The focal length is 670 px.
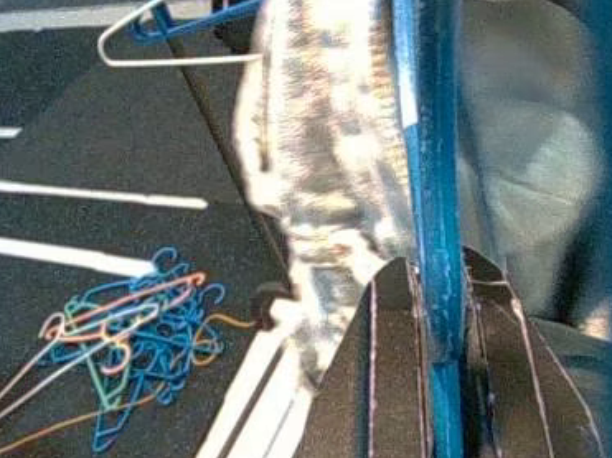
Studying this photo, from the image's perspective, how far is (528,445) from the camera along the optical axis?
6.7 centimetres

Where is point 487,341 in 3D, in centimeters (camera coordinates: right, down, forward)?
(2.2, 1.3, 7.9)

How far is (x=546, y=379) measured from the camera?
0.07m

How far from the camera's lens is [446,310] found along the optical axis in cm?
7.6

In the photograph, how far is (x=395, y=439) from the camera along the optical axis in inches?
2.72

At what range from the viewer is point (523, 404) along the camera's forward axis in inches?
2.80

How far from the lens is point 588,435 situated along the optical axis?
6.9 centimetres

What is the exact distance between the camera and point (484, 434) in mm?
70

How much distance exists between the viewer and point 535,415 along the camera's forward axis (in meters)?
0.07

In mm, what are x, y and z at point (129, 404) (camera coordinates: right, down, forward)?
(-293, 293, 1191)

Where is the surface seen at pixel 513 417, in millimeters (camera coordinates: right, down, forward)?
(22, 20, 70)

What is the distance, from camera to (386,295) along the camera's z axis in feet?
0.29
